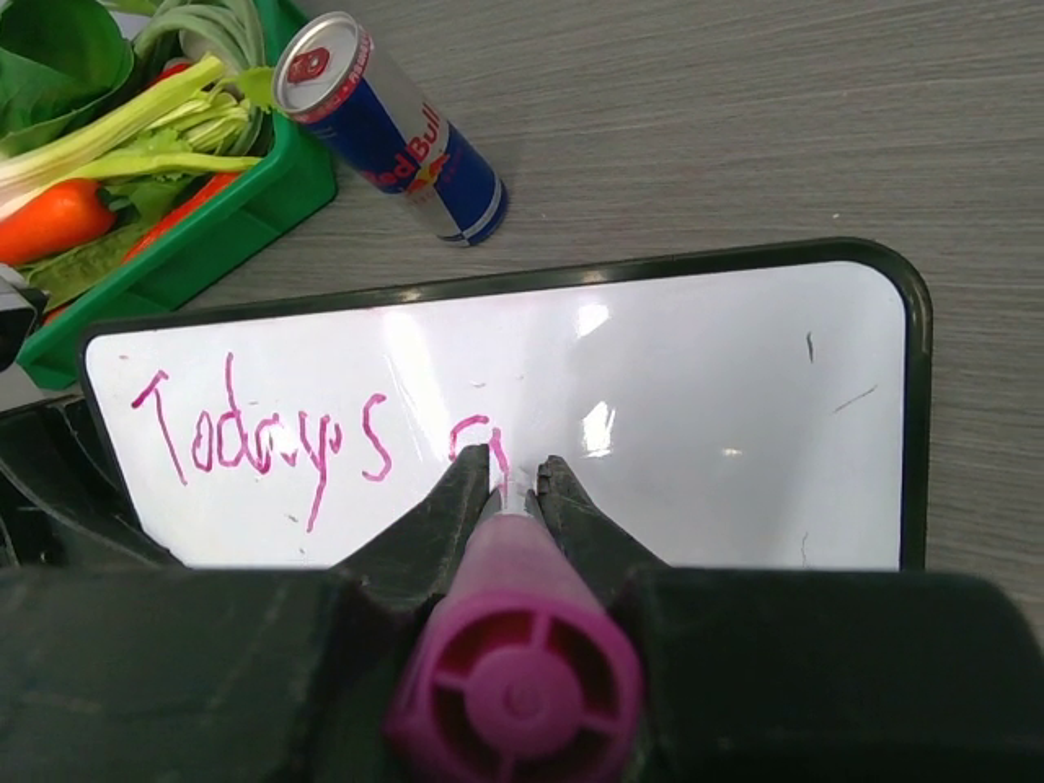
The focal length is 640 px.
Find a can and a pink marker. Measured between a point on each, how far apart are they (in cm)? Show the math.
Can: at (343, 88), depth ≈ 26.9 cm
Pink marker: at (519, 689), depth ≈ 4.8 cm
Difference across the image ≈ 16.9 cm
Depth difference = 26.9 − 4.8 = 22.1 cm
Total distance = √(difference across the image² + depth difference²) = √(16.9² + 22.1²) = 27.8 cm
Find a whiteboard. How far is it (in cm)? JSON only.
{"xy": [723, 406], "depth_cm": 17.1}
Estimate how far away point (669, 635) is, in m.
0.032
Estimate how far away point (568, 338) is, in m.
0.181
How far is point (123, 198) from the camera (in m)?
0.461
